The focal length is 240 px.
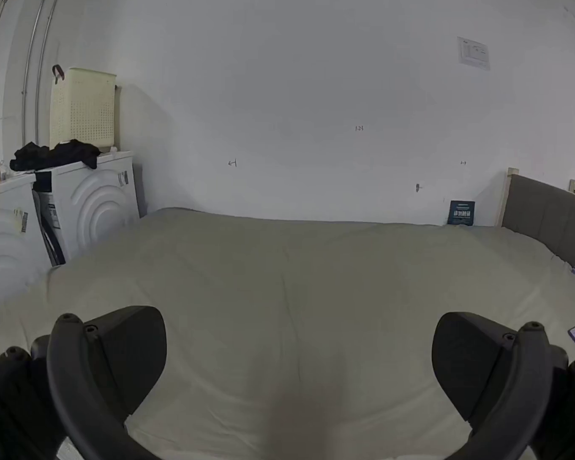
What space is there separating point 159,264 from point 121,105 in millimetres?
1178

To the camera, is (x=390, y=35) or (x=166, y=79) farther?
(x=166, y=79)

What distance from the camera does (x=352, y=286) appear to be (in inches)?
25.97

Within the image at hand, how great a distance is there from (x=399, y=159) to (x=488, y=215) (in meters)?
0.705

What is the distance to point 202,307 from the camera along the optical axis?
1.857 ft

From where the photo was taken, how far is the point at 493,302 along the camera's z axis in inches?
19.81

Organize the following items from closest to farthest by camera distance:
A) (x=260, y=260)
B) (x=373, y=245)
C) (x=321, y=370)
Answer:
(x=321, y=370) → (x=260, y=260) → (x=373, y=245)

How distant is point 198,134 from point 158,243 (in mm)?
648

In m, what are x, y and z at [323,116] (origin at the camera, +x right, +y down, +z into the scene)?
(0.172, -0.542, 1.053)

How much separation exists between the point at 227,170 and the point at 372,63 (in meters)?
0.926

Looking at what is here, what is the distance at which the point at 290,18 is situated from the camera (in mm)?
875

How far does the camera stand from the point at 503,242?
81.7cm

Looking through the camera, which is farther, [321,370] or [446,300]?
[446,300]

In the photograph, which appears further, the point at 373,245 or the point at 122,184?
the point at 122,184

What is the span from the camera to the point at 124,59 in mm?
1038

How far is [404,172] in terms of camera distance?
1097mm

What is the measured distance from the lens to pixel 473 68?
2.657 ft

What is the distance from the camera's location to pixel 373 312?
0.549 m

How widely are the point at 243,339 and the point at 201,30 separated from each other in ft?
4.707

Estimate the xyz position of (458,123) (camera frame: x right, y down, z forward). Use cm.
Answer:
(89.5, -53.4, 95.0)

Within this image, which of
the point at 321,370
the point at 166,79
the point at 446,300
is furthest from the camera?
the point at 166,79

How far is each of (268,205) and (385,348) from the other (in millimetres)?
948

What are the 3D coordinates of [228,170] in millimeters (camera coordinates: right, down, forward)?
(-314, -312, 1217)
